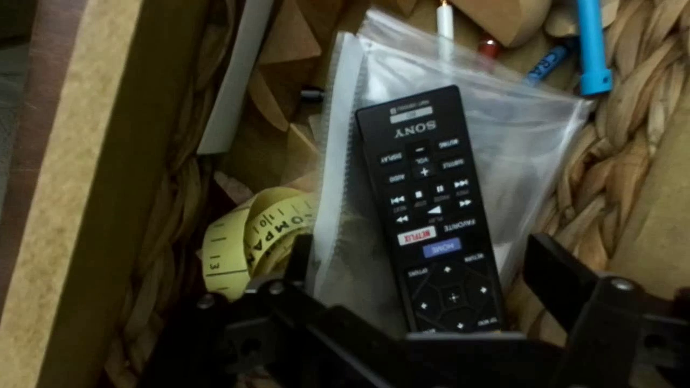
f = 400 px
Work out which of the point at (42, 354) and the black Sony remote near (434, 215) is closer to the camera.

point at (42, 354)

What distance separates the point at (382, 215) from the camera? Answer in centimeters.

15.9

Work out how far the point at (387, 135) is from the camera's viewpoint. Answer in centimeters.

15.9

